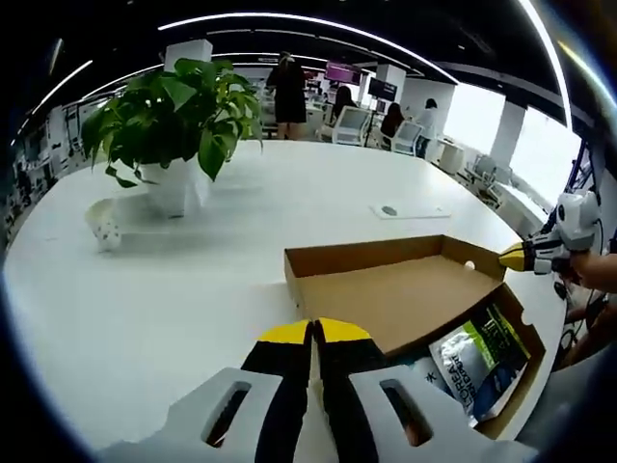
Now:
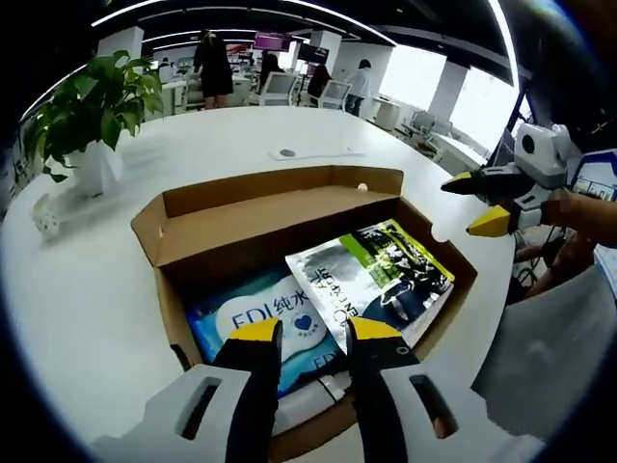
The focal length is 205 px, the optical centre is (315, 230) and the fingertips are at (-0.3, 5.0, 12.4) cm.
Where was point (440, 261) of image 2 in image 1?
[523, 342]
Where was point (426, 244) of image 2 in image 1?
[515, 326]
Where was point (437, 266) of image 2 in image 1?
[521, 347]
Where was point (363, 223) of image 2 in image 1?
[478, 309]
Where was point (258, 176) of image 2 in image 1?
[380, 244]
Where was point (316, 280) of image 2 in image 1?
[450, 365]
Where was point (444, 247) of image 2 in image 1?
[528, 330]
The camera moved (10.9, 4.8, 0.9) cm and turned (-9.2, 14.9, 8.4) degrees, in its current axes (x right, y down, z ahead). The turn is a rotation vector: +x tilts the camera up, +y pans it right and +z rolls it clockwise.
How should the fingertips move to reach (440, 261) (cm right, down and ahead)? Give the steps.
In image 1: (523, 342)
Lens distortion: too large to triangulate
Depth ≈ 22.6 cm
Right of the camera ≈ 16.1 cm
Down from the camera ≈ 4.1 cm
Offset = (right, down, depth) − fingertips = (16.1, 4.1, 22.6) − (-0.3, 5.0, 12.4) = (16.4, -0.9, 10.2) cm
Between the fingers? no
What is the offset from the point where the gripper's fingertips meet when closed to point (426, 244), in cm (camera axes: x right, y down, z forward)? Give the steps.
In image 1: (515, 326)
Lens distortion: too large to triangulate
Depth ≈ 24.0 cm
Right of the camera ≈ 14.6 cm
Down from the camera ≈ 1.9 cm
Offset = (right, down, depth) − fingertips = (14.6, 1.9, 24.0) − (-0.3, 5.0, 12.4) = (14.9, -3.1, 11.6) cm
Between the fingers? no
